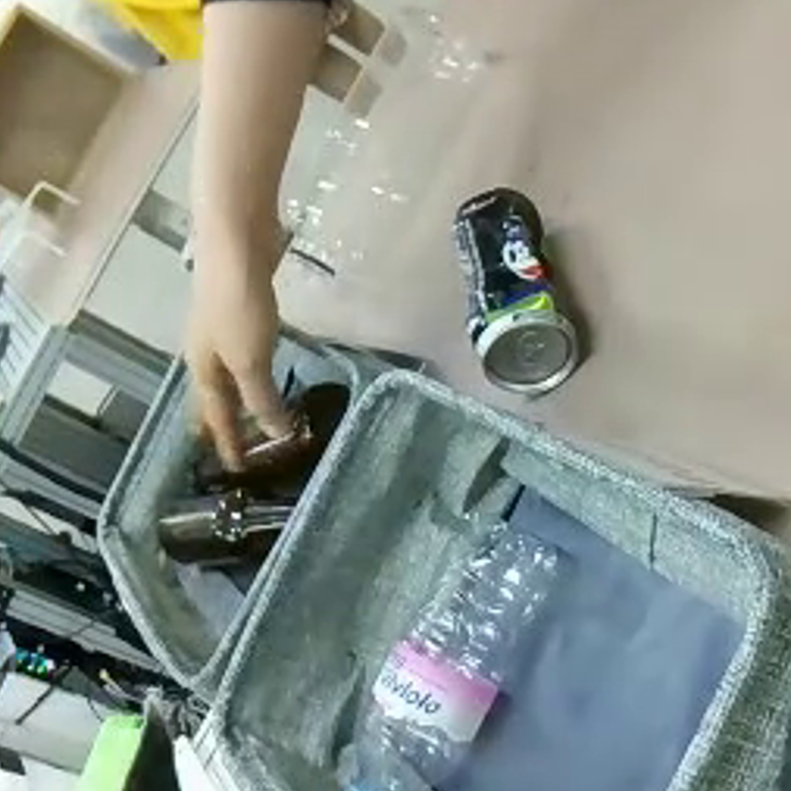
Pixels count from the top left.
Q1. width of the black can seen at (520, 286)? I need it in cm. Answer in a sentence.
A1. Width-wise, the black can seen at (520, 286) comes in at 5cm.

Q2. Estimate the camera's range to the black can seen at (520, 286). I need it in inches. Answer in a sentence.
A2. The z-distance from the camera to the black can seen at (520, 286) is 25in.

